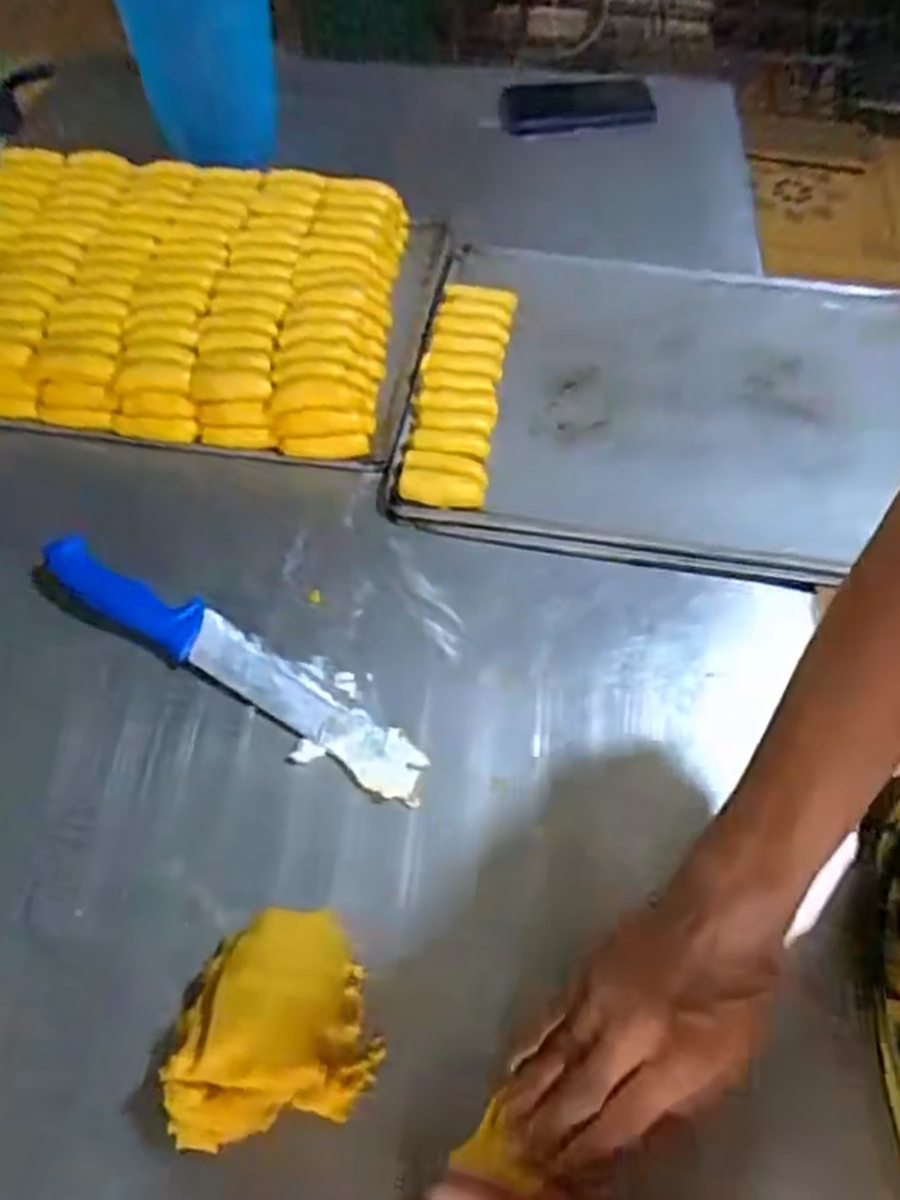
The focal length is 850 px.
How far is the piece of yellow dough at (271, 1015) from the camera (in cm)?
46.0
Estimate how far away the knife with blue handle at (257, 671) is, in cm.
58.3
